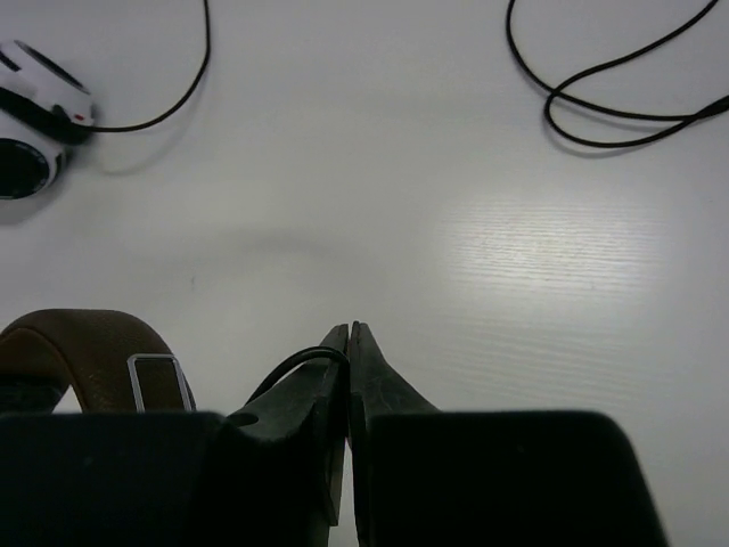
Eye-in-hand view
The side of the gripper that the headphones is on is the left.
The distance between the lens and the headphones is 386 mm.
